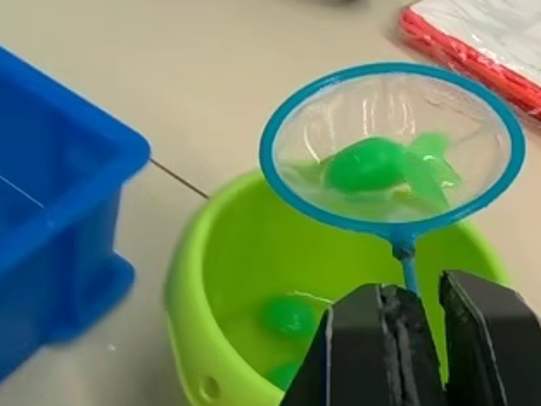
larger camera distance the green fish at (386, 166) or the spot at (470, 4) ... the spot at (470, 4)
